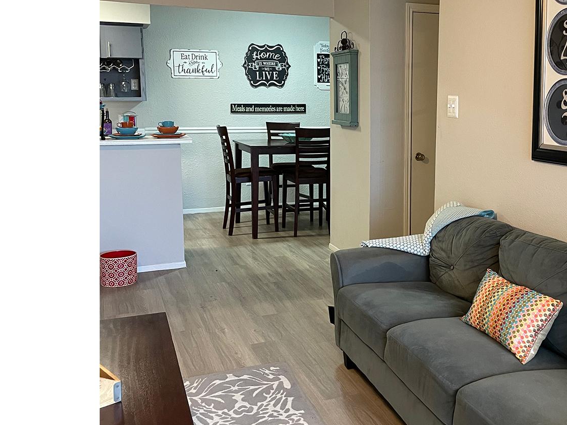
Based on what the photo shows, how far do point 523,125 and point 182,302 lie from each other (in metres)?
2.49

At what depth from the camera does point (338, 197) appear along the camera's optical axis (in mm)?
5533

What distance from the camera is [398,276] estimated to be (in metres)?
3.26

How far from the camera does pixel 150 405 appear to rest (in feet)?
6.67

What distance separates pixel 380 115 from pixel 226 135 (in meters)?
2.36

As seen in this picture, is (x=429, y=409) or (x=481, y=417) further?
(x=429, y=409)

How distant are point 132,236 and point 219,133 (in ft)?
7.42

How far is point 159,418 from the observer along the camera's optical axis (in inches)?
76.7

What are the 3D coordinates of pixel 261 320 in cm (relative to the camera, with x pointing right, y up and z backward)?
(-12, -63, -407)

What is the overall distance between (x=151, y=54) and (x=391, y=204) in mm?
3785

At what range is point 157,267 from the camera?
5325mm

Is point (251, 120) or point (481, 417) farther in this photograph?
point (251, 120)

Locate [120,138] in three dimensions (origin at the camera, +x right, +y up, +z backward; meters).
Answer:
(-1.19, 0.56, -5.25)

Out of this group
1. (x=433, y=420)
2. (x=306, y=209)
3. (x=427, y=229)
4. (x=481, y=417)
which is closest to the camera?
(x=481, y=417)

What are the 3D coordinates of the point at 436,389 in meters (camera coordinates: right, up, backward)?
(0.51, -0.59, -2.23)

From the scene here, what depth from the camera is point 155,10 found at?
7405mm

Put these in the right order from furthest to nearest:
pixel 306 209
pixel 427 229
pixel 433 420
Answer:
pixel 306 209
pixel 427 229
pixel 433 420

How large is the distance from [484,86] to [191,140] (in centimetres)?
494

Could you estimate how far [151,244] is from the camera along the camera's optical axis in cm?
528

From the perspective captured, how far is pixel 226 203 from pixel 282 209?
1.95ft

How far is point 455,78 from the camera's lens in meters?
3.53

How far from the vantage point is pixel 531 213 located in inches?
115

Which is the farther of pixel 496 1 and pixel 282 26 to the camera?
pixel 282 26
